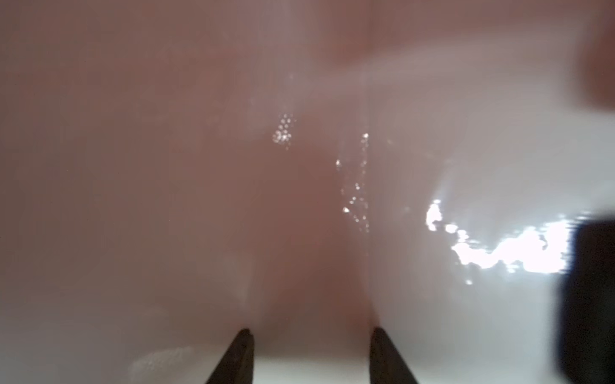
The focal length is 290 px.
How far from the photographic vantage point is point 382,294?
3.59 inches

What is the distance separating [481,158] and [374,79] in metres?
0.032

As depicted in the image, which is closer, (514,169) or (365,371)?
(514,169)

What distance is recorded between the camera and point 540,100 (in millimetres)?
63

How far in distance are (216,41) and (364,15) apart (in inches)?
1.45

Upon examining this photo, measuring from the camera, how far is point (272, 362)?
99 millimetres

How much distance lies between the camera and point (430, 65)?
6.4 cm

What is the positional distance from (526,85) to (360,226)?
2.01 inches

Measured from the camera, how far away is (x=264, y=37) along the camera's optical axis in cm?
6.9

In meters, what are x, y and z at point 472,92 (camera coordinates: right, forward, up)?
(0.038, 0.065, 0.021)

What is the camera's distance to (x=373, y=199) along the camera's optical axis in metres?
0.081

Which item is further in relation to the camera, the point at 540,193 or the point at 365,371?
the point at 365,371

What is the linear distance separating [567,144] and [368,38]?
50 mm

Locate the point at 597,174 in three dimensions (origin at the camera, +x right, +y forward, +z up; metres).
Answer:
(0.066, 0.065, 0.004)

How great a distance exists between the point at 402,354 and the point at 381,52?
88 mm

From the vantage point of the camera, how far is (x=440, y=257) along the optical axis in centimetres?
8.3

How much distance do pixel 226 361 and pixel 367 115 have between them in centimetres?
7.3

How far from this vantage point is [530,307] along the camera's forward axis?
8.0cm

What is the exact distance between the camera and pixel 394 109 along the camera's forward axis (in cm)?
7.0

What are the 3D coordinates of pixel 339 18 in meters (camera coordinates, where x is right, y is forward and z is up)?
(0.007, 0.064, 0.037)
